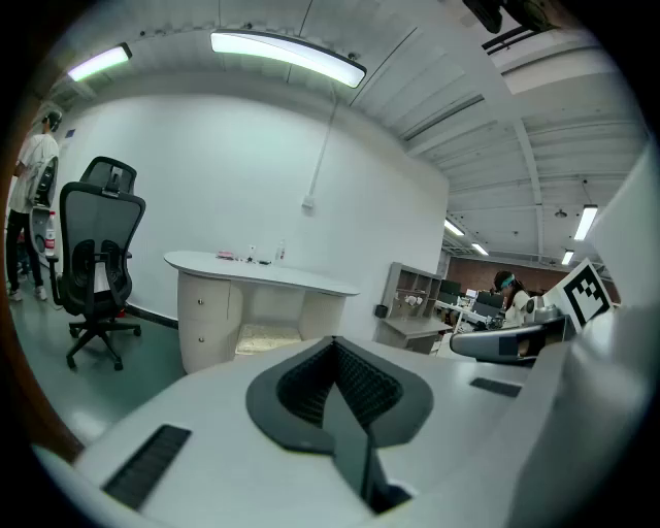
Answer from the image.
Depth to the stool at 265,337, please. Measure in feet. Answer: 2.4 ft
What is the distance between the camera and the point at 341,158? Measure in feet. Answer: 4.3 ft
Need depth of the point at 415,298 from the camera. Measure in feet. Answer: 4.8 ft
